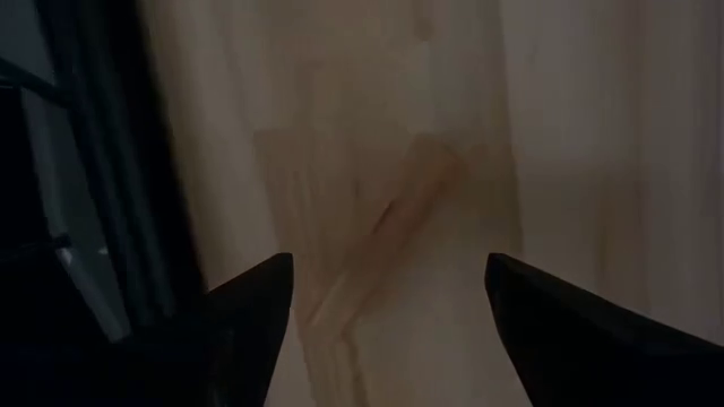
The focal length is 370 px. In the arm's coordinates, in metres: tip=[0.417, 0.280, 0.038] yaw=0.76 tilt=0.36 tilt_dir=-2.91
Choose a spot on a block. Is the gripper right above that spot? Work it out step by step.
Block: pixel (396, 205)
Going straight down, the gripper lands at: (417, 243)
Gap right in the picture ≈ -0.007 m
Gap up in the picture ≈ 0.015 m
Picture right, in the arm's axes = (cos(yaw), sin(yaw)) = (cos(0.76), sin(0.76)) = (0.725, 0.689)
Picture up, in the arm's axes = (-sin(yaw), cos(yaw)) = (-0.689, 0.725)
Move = gap right · picture right + gap up · picture up = -0.007 · (0.725, 0.689) + 0.015 · (-0.689, 0.725) = (-0.015, 0.006) m
Target = tip + move = (0.417, 0.280) + (-0.015, 0.006) = (0.402, 0.286) m
Length of the move = √((-0.015)² + 0.006²) = 0.016 m
Lined up (within 0.02 m)? 0.016 < 0.02, so yes
